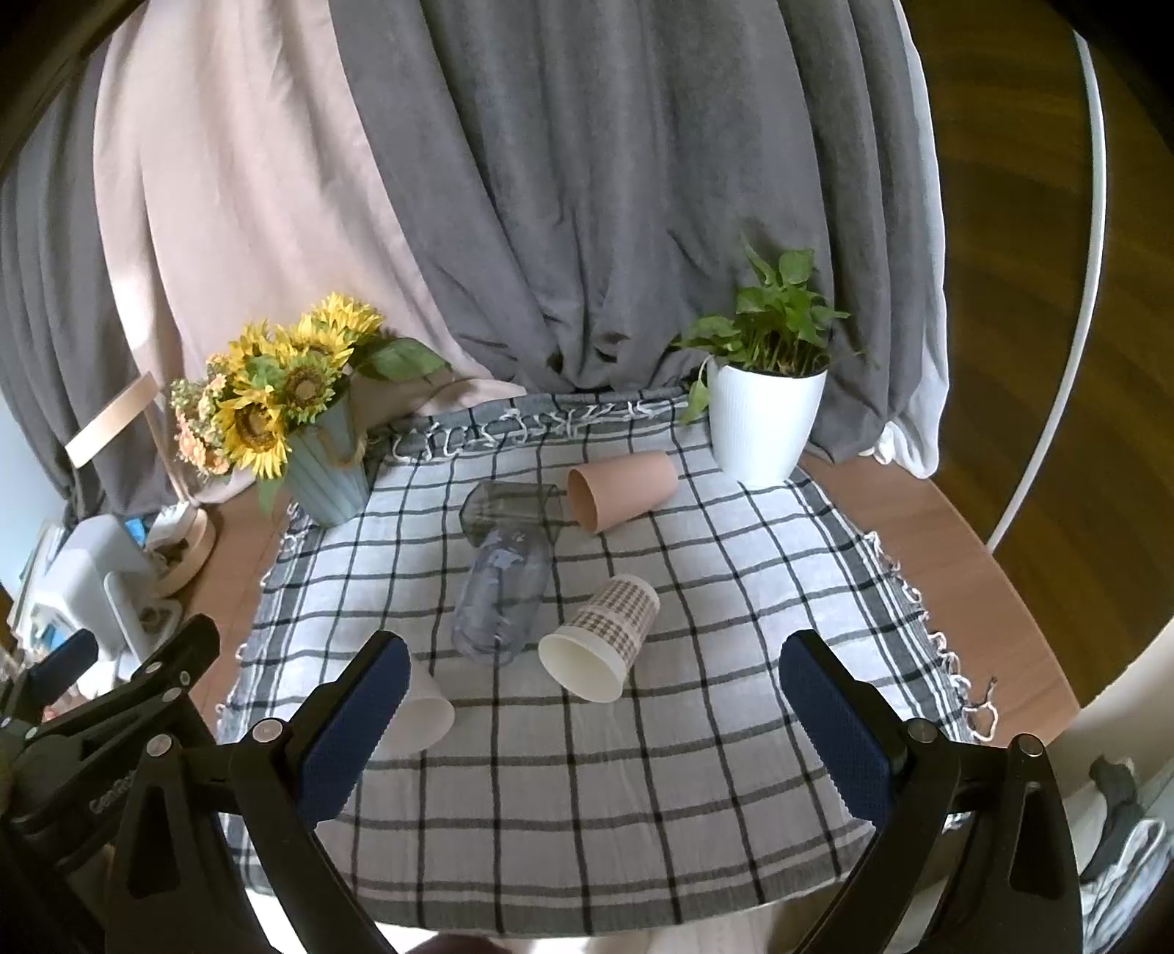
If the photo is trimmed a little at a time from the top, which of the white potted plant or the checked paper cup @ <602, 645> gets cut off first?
The white potted plant
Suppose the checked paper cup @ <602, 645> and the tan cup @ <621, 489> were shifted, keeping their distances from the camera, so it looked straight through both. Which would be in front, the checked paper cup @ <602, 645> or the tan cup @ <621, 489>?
The checked paper cup
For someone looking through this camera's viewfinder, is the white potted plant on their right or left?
Right
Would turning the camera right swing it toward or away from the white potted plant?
Toward
